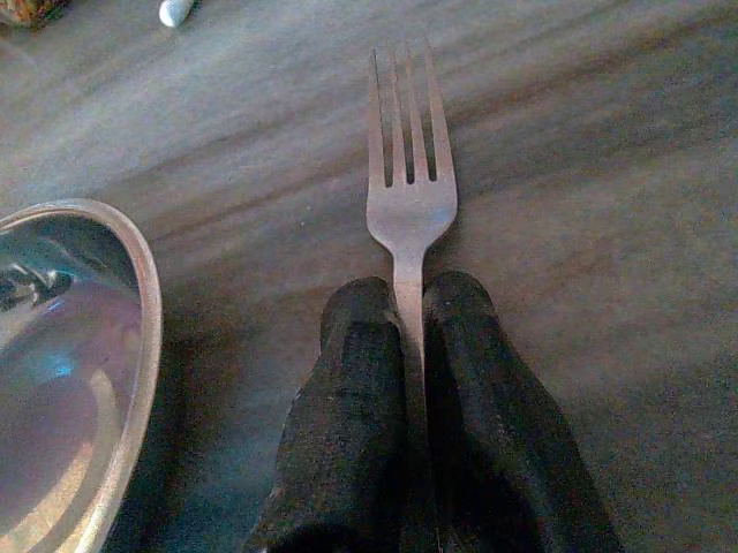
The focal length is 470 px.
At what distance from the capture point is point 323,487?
54 mm

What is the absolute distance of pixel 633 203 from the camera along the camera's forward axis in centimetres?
9.6

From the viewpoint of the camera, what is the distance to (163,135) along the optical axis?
0.587ft

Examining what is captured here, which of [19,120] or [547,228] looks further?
[19,120]

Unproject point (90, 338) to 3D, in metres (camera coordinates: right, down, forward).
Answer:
(-0.078, 0.019, 0.128)

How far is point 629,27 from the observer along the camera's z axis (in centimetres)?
11.9

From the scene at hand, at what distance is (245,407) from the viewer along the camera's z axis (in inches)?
4.05

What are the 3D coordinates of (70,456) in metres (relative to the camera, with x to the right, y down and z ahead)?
(-0.073, 0.046, 0.113)

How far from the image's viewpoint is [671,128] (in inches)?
3.97

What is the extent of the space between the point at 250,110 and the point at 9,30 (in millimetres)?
292

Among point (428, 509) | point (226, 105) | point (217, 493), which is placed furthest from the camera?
point (226, 105)

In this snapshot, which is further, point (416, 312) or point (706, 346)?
point (416, 312)

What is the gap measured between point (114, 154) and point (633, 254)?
0.615 feet

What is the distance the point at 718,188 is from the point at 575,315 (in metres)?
0.038

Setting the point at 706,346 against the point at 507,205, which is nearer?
the point at 706,346

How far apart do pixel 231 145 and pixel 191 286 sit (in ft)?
0.177

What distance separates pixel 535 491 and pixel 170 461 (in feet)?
0.270

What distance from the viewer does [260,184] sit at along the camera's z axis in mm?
141

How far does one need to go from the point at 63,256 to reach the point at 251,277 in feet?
0.192

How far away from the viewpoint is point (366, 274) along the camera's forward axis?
0.110 metres

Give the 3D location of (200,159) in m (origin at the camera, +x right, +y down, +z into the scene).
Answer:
(-0.059, -0.038, 0.161)

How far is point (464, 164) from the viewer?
0.385 ft

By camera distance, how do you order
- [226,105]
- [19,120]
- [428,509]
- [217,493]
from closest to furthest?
[428,509]
[217,493]
[226,105]
[19,120]
